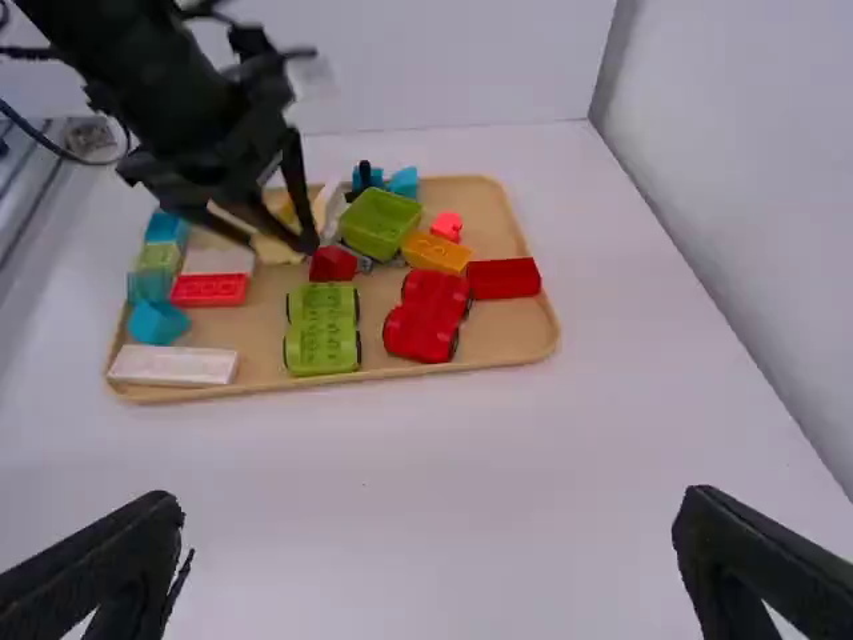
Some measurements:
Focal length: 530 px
If the green car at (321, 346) is tapped gently on its left side as the camera sees it, so it shifts a bit, are the teal block at (155, 323) and the green car further apart or closer together afterwards?
further apart
Taking horizontal pixel position as a number rising toward the right, does the green car score higher than the teal block at (155, 323)?
yes
